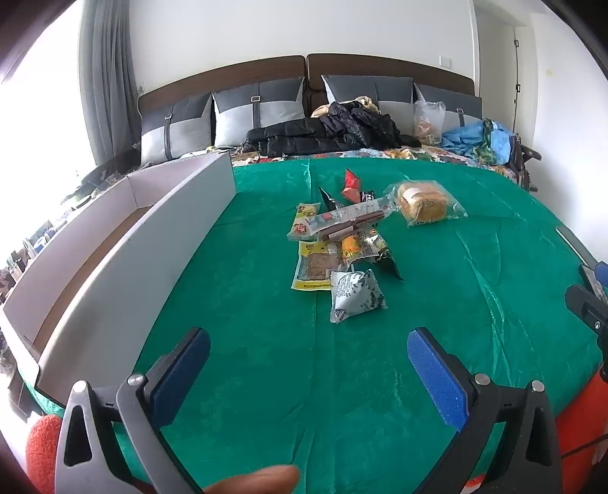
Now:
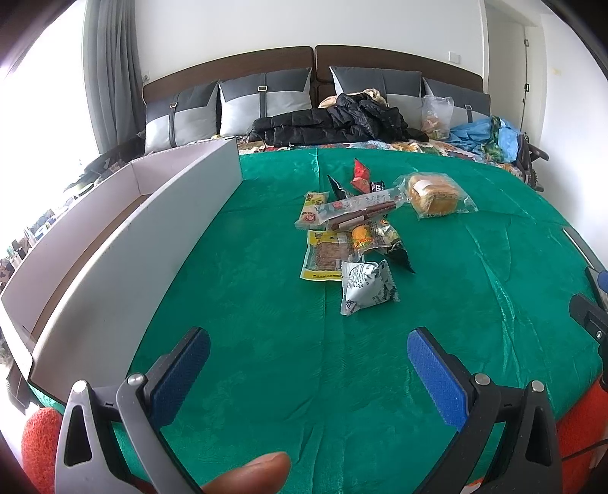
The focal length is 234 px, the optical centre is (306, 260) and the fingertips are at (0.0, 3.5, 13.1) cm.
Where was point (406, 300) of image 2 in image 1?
[394, 306]
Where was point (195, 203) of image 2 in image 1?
[191, 217]
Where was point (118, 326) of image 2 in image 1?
[119, 336]
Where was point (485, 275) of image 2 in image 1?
[474, 280]
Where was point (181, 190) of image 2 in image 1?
[177, 203]
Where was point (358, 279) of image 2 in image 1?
[345, 288]
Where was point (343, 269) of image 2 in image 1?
[333, 279]
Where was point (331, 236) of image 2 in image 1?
[322, 246]
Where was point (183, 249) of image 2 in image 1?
[180, 261]
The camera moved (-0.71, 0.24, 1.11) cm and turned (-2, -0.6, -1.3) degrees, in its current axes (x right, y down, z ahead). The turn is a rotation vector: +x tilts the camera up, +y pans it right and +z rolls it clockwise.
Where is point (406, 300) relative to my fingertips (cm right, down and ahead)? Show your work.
Match in image 1: (394, 306)
Lens distortion: too large to triangulate
Depth ≈ 22.3 cm
Right of the camera ≈ 10.2 cm
Down from the camera ≈ 4.0 cm
Offset = (right, down, depth) - fingertips = (10.2, 4.0, 22.3) - (0.0, 3.5, 13.1) = (10.2, 0.5, 9.2) cm
Would the fingertips close on that exact spot? no
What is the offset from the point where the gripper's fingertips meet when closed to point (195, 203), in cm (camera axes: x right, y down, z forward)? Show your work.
Match in image 1: (191, 217)
Lens distortion: too large to triangulate
Depth ≈ 29.8 cm
Right of the camera ≈ -15.8 cm
Down from the camera ≈ -8.1 cm
Offset = (right, down, depth) - fingertips = (-15.8, -8.1, 29.8) - (0.0, 3.5, 13.1) = (-15.8, -11.6, 16.7) cm
Would the fingertips close on that exact spot? no
